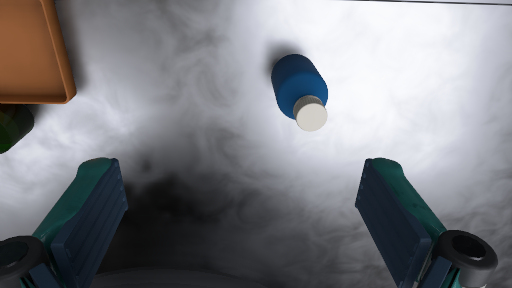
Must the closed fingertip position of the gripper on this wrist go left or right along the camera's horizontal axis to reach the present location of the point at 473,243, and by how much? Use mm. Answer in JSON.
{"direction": "right", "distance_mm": 66}

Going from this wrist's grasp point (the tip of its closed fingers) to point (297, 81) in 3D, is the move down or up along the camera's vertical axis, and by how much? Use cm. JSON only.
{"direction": "up", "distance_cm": 8.3}

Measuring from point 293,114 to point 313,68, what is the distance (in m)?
0.06

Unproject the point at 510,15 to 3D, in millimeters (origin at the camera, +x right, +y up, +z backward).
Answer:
(322, 163, -416)

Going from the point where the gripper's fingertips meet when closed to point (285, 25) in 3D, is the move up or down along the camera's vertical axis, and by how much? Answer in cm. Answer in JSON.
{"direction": "up", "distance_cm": 16.3}

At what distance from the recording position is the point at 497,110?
19.06 inches

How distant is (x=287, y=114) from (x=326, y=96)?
48 millimetres

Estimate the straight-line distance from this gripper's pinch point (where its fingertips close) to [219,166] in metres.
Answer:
0.38

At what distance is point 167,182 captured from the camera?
0.52 meters

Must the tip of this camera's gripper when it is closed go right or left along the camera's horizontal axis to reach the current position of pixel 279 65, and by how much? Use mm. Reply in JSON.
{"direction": "right", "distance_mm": 34}

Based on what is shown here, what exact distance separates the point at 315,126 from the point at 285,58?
12.4 centimetres

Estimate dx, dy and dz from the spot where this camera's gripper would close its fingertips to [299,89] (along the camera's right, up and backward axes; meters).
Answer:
(0.051, 0.074, -0.215)

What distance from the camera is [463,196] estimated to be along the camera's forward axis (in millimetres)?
566

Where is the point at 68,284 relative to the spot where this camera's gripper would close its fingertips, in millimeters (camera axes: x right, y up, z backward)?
(-50, -26, 39)

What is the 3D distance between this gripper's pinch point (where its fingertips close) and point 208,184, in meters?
0.40

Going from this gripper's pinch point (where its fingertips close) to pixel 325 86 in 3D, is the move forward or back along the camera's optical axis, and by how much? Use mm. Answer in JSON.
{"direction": "forward", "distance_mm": 230}

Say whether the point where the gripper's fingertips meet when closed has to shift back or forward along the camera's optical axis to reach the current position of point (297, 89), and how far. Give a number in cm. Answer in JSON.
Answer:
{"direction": "forward", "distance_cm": 21.6}

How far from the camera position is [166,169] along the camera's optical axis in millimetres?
508

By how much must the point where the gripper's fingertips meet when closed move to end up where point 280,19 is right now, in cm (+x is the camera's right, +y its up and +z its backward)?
(3.5, 16.9, -26.9)

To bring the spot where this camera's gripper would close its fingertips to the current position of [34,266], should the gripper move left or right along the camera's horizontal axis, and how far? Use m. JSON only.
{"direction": "left", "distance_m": 0.051}
